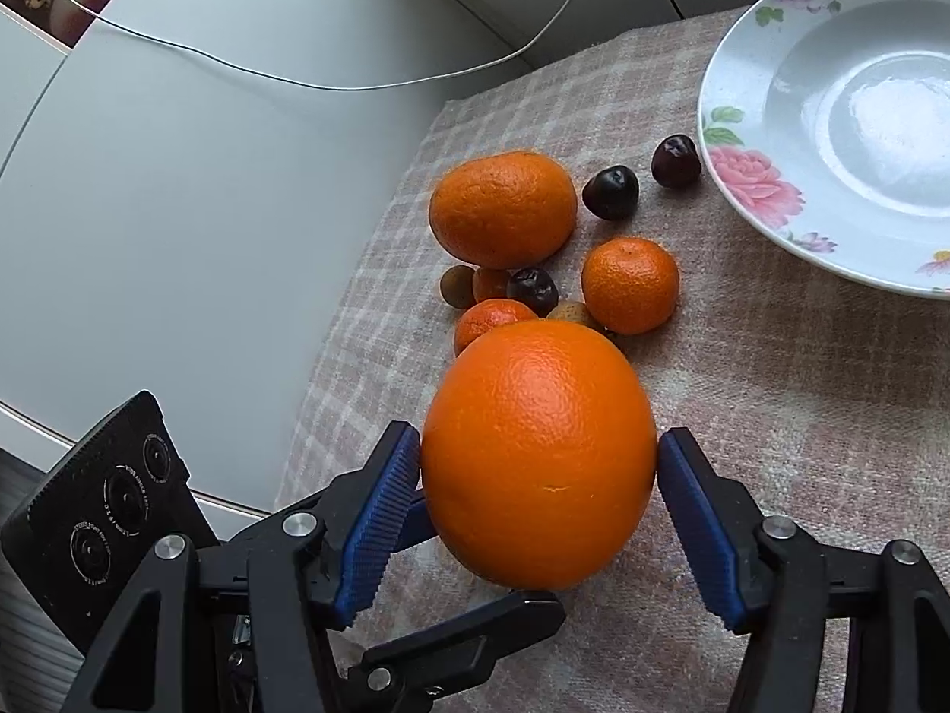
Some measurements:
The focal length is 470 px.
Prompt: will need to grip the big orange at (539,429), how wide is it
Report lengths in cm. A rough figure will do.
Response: ~6 centimetres

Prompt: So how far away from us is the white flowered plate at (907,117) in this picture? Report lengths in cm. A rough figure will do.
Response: ~13 centimetres

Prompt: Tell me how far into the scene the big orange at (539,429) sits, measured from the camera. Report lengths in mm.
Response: ~101 millimetres

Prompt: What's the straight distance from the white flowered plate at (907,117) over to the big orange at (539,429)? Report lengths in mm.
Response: ~177 millimetres

